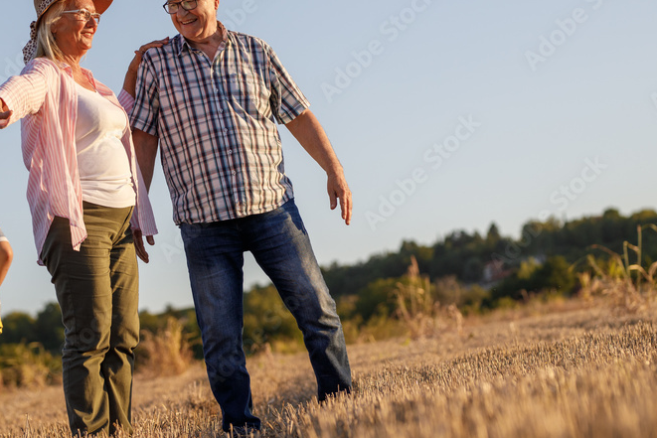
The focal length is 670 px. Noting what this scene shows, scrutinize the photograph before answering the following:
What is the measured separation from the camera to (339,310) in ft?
68.9

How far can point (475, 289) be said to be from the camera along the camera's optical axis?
22459mm

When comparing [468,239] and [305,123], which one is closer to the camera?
[305,123]

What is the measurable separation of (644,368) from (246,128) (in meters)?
2.22

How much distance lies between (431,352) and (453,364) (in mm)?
2162

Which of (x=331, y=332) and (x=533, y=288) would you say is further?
(x=533, y=288)

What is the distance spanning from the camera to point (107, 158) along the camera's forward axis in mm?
3546

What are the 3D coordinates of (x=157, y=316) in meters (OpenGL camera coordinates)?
(-5.60, -3.18, -21.96)

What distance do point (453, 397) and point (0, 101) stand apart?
7.63ft

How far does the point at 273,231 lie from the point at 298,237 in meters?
0.15

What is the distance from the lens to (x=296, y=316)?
3746mm

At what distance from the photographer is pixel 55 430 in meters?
4.11

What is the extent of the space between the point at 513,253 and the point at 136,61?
83.0 feet

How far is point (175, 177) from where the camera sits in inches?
148

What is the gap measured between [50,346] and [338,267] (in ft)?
46.3

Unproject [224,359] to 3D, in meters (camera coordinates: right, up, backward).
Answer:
(-0.55, -0.74, -3.55)

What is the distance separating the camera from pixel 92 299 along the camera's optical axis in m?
3.38

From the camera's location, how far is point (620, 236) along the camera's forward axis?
26395 mm

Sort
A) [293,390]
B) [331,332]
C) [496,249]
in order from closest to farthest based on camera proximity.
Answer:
[331,332]
[293,390]
[496,249]

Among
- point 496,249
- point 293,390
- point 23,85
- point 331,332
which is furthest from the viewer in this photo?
point 496,249

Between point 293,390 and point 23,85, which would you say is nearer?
point 23,85

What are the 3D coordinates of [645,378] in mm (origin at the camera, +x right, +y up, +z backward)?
(1005, -507, -2179)

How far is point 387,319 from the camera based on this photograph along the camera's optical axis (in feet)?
56.5
